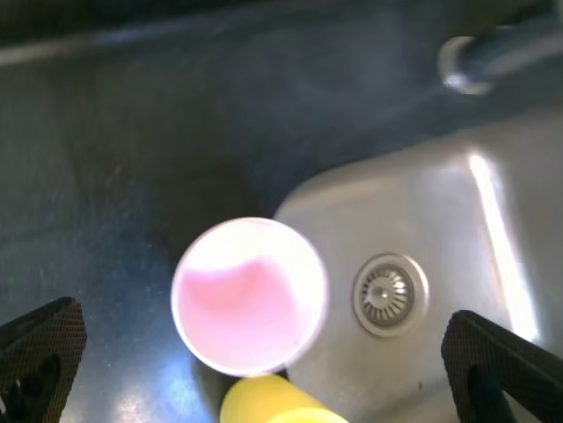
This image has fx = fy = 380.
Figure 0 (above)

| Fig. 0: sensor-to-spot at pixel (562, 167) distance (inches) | 16.3 |
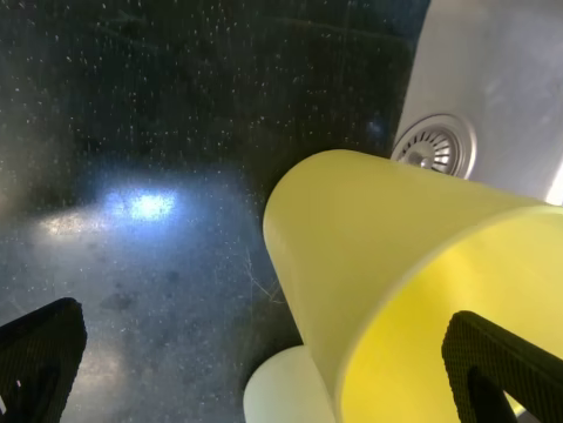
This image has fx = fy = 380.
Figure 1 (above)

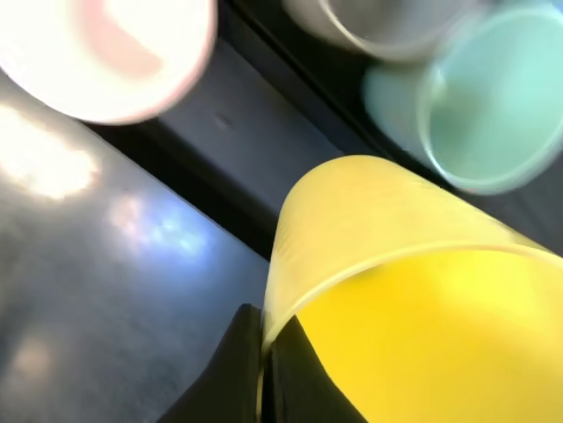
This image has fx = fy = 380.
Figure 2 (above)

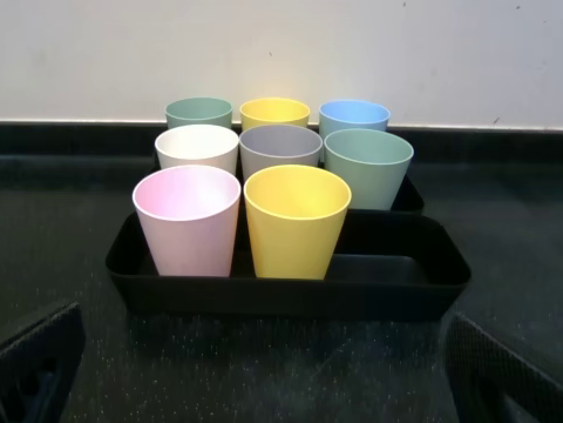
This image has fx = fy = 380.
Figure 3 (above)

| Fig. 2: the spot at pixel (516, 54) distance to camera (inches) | 8.1 |
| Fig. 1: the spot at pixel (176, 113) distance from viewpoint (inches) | 5.1 |
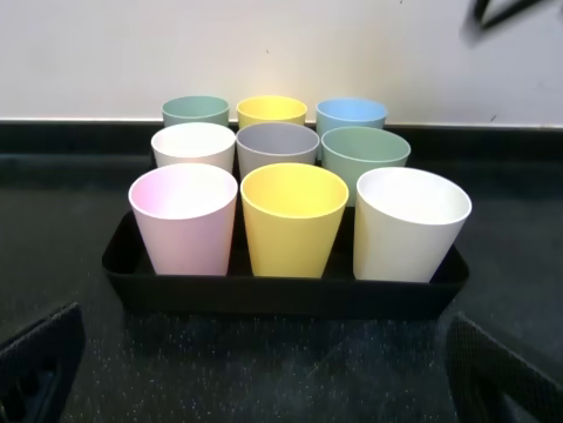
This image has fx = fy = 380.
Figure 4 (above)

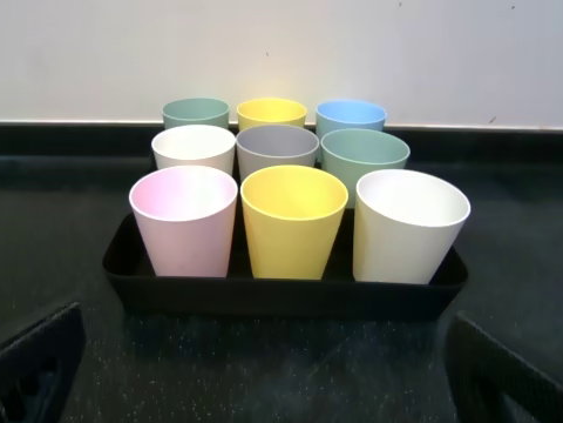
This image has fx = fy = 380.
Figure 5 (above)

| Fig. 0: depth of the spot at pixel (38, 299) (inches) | 8.8 |
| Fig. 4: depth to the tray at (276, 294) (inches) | 10.9 |
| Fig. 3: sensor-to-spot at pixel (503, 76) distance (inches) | 20.3 |
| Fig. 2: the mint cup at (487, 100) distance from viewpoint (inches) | 8.9 |
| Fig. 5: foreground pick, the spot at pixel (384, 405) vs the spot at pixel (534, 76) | spot at pixel (384, 405) |
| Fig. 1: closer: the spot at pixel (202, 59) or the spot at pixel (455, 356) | spot at pixel (455, 356) |
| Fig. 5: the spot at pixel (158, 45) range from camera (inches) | 18.8 |
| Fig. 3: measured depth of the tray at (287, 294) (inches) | 10.9 |
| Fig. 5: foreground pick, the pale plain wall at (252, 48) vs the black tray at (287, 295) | black tray |
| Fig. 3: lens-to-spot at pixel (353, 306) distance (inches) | 11.3 |
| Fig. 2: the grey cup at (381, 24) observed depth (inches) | 8.7 |
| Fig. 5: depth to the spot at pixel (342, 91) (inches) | 20.5 |
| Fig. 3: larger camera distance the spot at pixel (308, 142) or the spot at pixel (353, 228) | spot at pixel (308, 142) |
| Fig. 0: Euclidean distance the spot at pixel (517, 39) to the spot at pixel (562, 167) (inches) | 5.7 |
